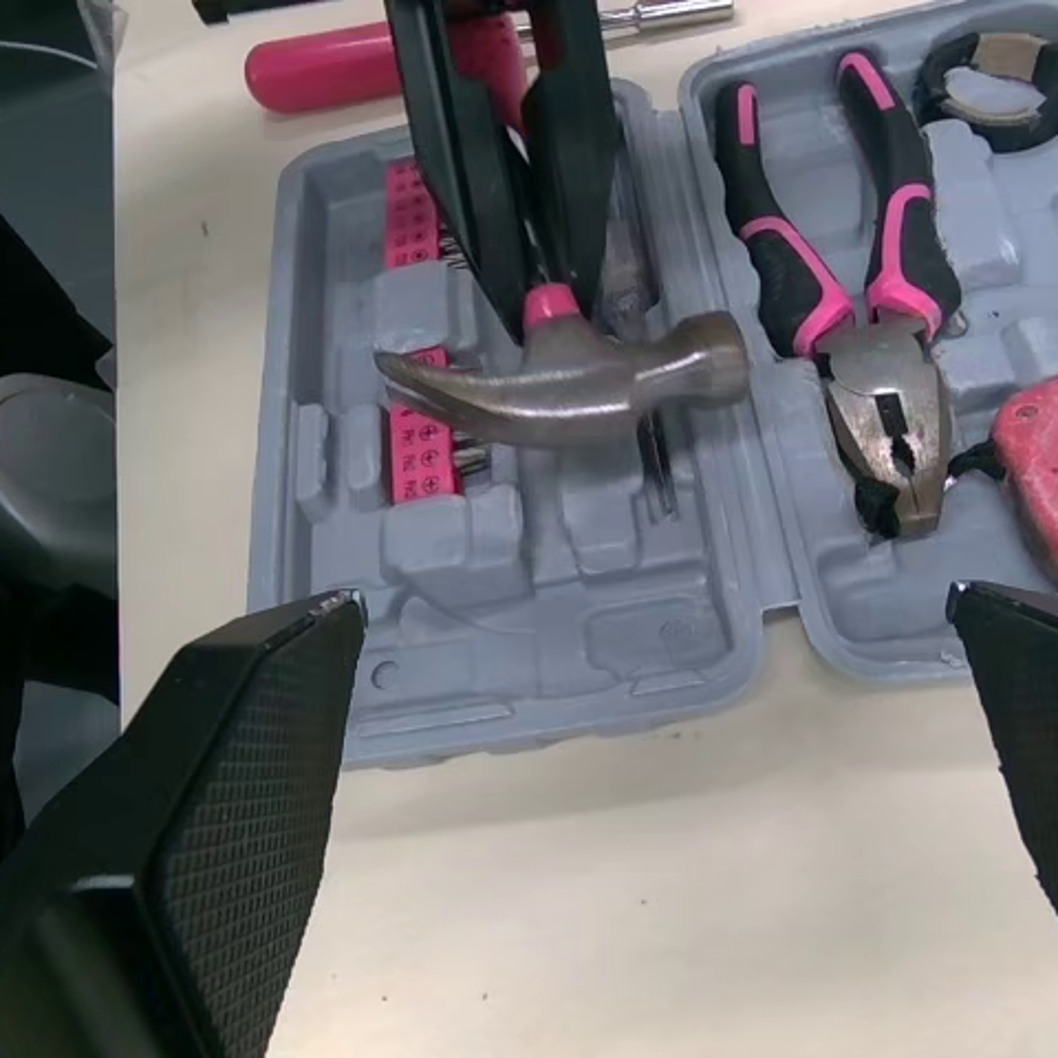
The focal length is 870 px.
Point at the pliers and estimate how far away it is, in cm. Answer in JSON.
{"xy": [887, 397], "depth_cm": 20.6}
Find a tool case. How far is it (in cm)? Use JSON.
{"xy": [543, 611], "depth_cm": 21.3}
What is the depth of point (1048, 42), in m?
0.247
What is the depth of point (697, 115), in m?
0.258
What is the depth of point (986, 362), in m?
0.212
